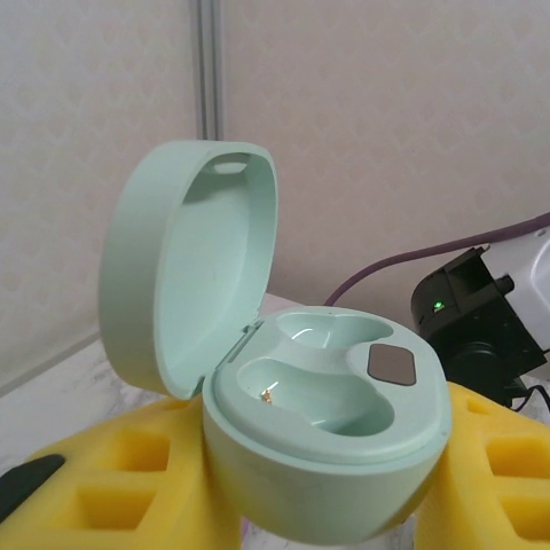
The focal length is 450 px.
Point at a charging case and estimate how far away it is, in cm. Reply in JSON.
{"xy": [327, 401], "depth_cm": 7.5}
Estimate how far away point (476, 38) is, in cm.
57.7
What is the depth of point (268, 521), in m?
0.06
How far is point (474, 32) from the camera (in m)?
0.57
